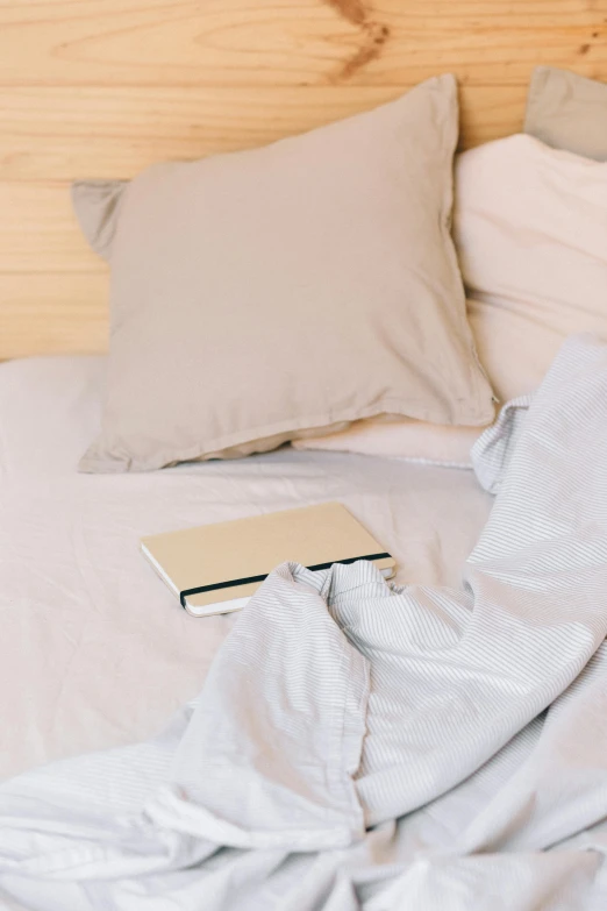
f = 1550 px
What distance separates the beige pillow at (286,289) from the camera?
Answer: 1.70 m
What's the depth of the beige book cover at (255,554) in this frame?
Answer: 1.53 m
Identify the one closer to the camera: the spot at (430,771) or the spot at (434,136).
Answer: the spot at (430,771)
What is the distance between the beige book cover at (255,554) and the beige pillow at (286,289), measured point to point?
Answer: 0.33 m
